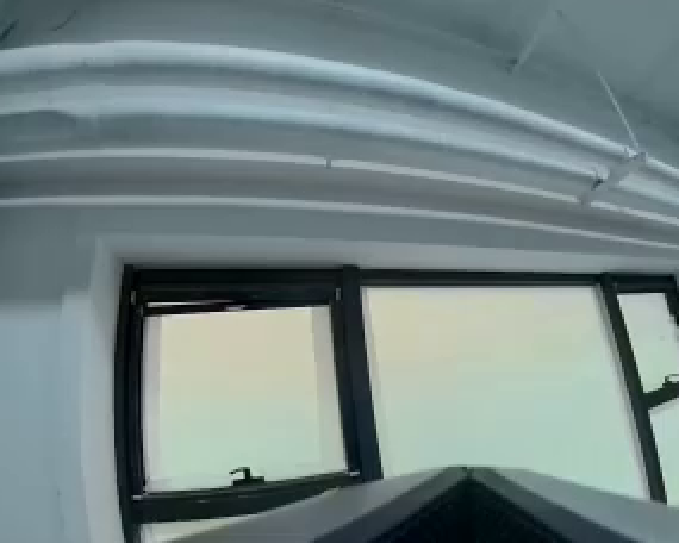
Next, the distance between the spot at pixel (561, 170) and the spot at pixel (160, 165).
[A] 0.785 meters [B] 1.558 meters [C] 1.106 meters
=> B
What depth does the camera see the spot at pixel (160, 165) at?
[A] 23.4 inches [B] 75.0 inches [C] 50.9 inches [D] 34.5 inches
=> C
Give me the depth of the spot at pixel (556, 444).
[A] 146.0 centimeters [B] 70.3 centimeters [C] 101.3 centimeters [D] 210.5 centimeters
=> A
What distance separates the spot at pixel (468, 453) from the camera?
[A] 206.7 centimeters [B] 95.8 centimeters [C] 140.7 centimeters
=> C
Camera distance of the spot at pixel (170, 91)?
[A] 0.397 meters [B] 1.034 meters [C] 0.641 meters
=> B
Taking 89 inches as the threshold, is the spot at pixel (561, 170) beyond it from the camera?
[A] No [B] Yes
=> A
